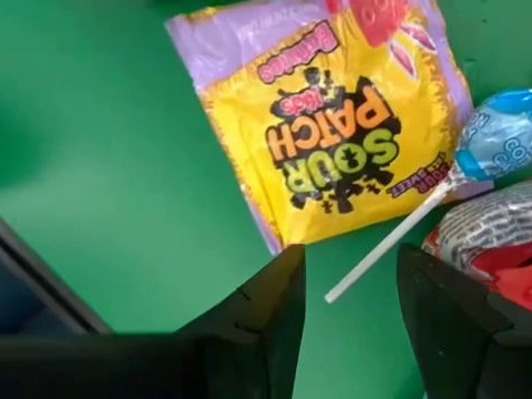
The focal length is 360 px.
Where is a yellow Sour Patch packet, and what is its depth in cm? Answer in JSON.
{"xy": [330, 88], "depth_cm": 10.1}
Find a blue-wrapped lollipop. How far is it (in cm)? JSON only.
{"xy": [508, 133], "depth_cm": 9.0}
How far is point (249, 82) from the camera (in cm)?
10.7
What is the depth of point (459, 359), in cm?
7.3
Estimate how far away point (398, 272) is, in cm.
10.6
